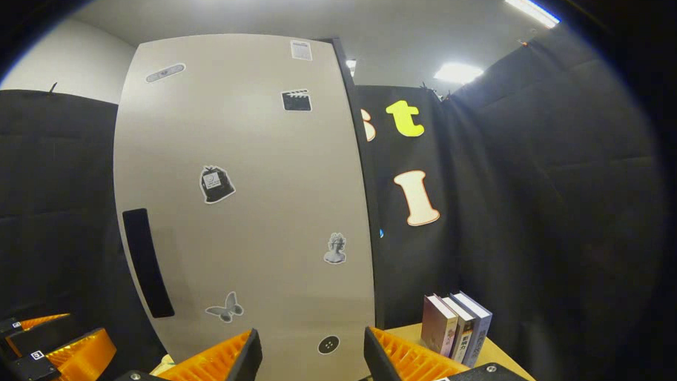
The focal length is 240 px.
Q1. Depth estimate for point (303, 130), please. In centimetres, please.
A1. Approximately 32.5 centimetres

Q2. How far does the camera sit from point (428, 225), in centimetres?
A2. Approximately 103.4 centimetres

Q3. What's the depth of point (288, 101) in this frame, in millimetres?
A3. Approximately 316 millimetres

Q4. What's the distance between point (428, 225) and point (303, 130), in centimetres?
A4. Approximately 89.4 centimetres

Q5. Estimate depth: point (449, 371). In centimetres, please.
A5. Approximately 7.0 centimetres

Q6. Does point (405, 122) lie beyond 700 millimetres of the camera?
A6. Yes

